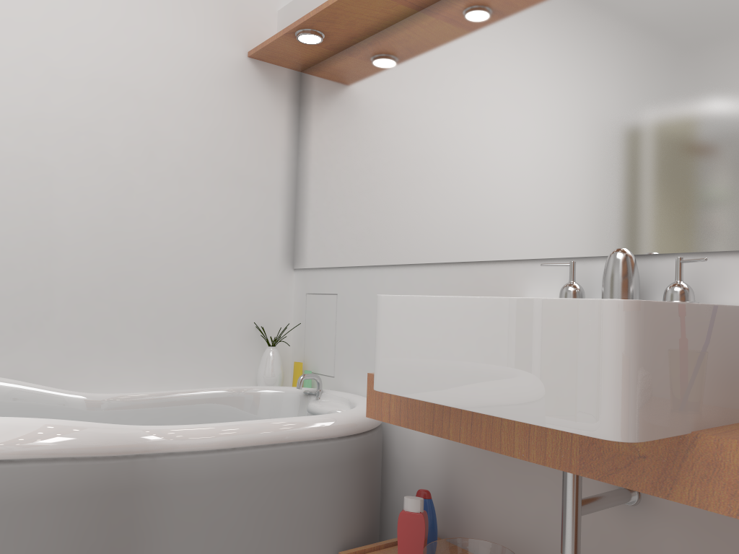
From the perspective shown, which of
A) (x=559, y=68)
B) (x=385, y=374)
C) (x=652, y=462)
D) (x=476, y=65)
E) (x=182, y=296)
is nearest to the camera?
(x=652, y=462)

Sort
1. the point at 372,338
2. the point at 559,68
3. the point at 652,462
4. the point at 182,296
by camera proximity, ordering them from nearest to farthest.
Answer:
1. the point at 652,462
2. the point at 559,68
3. the point at 372,338
4. the point at 182,296

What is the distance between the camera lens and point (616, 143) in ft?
5.24

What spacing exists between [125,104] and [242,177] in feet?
1.74

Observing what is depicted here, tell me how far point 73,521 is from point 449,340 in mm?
894

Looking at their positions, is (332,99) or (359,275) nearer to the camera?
(359,275)

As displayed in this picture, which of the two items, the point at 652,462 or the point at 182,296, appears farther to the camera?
the point at 182,296

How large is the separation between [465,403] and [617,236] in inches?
25.8

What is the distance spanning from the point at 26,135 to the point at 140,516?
1406mm

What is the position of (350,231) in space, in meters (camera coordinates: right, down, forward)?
(-0.07, -0.18, 2.50)

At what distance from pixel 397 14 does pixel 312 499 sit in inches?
64.7

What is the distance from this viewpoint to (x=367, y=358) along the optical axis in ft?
7.81

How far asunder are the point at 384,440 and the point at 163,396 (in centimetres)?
79

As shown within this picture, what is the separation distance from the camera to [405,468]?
2180 mm

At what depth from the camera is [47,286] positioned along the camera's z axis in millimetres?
2238

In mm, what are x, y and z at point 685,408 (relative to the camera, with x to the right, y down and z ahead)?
(521, 217, 1056)

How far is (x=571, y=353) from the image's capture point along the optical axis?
3.42 feet

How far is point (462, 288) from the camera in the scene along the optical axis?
6.59 ft

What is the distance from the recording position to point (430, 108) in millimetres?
2161

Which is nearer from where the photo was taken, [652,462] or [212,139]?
[652,462]

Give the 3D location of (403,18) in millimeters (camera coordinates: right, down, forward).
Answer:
(123, -926, 2292)

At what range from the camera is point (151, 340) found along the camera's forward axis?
2.46 metres

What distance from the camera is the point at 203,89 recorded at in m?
2.59
